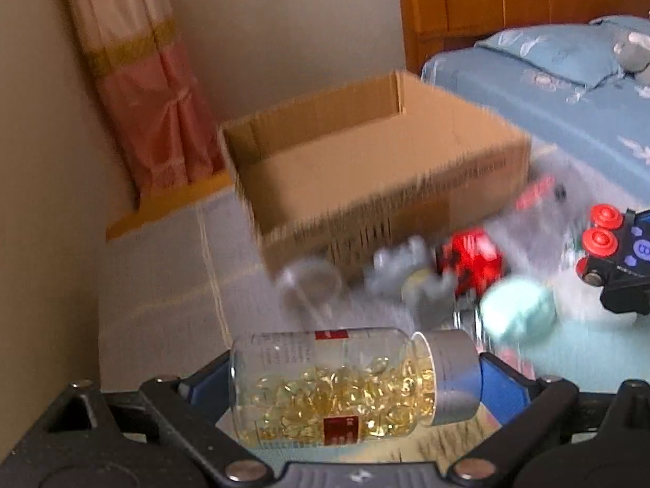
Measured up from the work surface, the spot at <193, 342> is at 0.0 centimeters.
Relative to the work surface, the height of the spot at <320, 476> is 17.3 centimeters.
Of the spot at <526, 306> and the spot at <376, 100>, the spot at <526, 306> is lower.
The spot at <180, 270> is 0.0 centimeters above the work surface.
